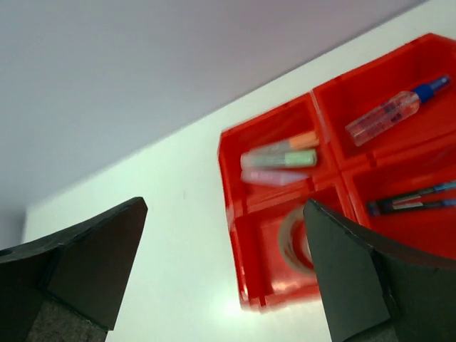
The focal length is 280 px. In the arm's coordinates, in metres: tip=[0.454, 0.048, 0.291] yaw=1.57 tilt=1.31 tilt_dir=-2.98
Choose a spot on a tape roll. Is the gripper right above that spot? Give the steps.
Tape roll: pixel (295, 217)
Where the gripper would land: (335, 253)
Offset right in the image ≈ -0.037 m
Offset up in the image ≈ 0.044 m
Image right, in the arm's axes = (cos(yaw), sin(yaw)) = (cos(1.57), sin(1.57)) = (0.001, 1.000)
Image up, in the arm's axes = (-sin(yaw), cos(yaw)) = (-1.000, 0.001)
Move = offset right × image right + offset up × image up = -0.037 × (0.001, 1.000) + 0.044 × (-1.000, 0.001) = (-0.044, -0.037) m
Target = tip + move = (0.454, 0.048) + (-0.044, -0.037) = (0.410, 0.011) m
Length of the move = √((-0.044)² + (-0.037)²) = 0.057 m
Lined up (within 0.02 m)? 0.057 ≥ 0.02, so no
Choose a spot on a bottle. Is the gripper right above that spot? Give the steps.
Bottle: pixel (402, 106)
Where the gripper would land: (335, 253)
Offset right in the image ≈ 0.112 m
Offset up in the image ≈ 0.170 m
Image right, in the arm's axes = (cos(yaw), sin(yaw)) = (cos(1.57), sin(1.57)) = (0.001, 1.000)
Image up, in the arm's axes = (-sin(yaw), cos(yaw)) = (-1.000, 0.001)
Move = offset right × image right + offset up × image up = 0.112 × (0.001, 1.000) + 0.170 × (-1.000, 0.001) = (-0.170, 0.112) m
Target = tip + move = (0.454, 0.048) + (-0.170, 0.112) = (0.284, 0.160) m
Length of the move = √((-0.170)² + 0.112²) = 0.204 m
Lined up (within 0.02 m)? 0.204 ≥ 0.02, so no
